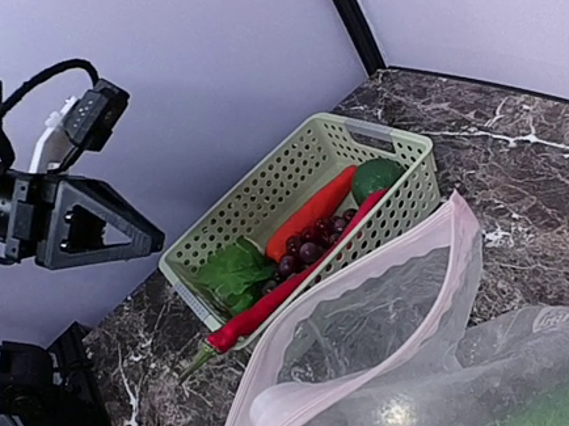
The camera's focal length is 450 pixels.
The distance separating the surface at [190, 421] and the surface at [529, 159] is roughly 49.0 cm.
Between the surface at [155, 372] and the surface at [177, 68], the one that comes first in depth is the surface at [155, 372].
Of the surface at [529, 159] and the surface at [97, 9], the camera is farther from the surface at [97, 9].
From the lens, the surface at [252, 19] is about 68.8 cm away.
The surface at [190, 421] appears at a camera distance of 44.4 cm.
